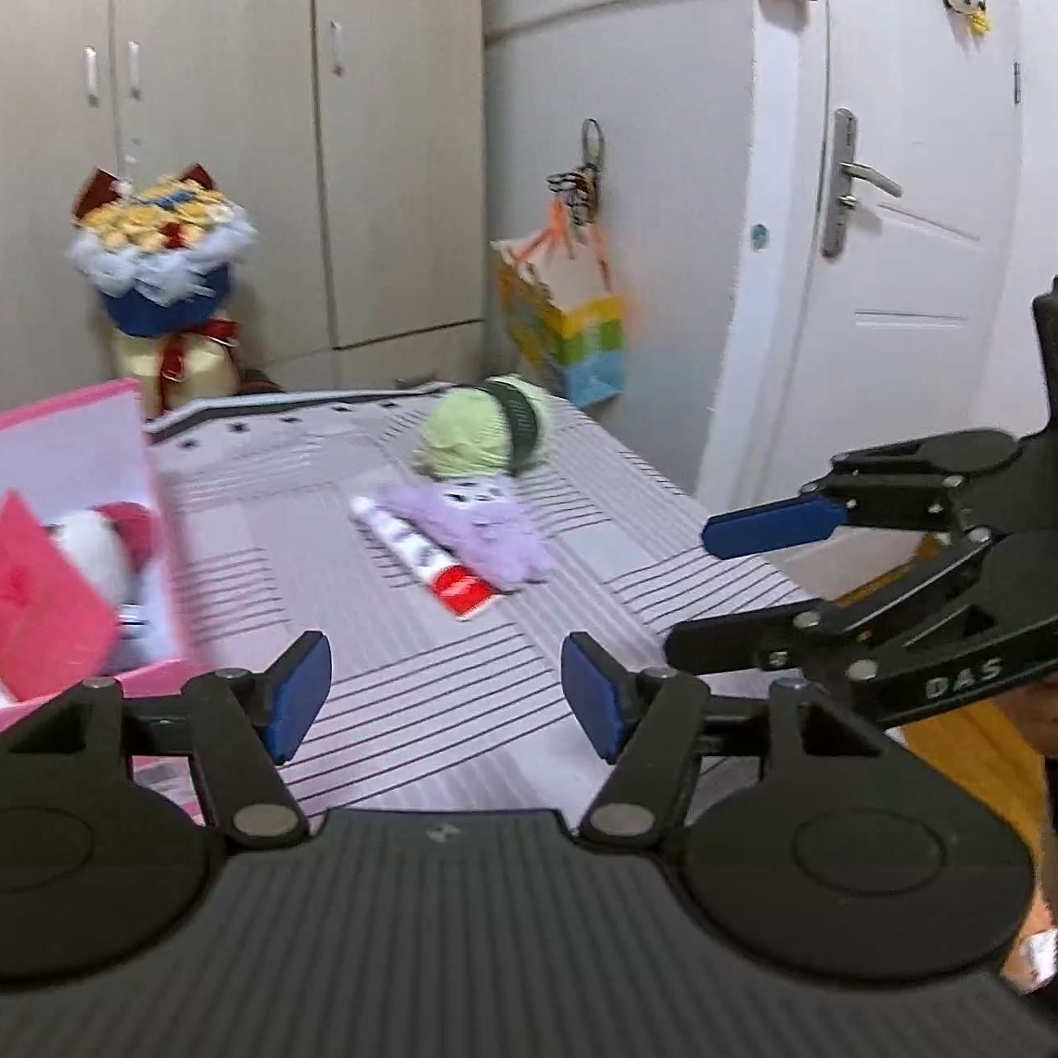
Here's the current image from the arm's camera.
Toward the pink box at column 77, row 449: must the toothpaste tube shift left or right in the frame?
Left
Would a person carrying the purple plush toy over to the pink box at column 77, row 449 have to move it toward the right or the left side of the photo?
Left
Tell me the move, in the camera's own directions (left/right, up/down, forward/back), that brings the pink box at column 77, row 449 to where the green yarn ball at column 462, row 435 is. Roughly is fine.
29 cm right; 1 cm up; 5 cm forward
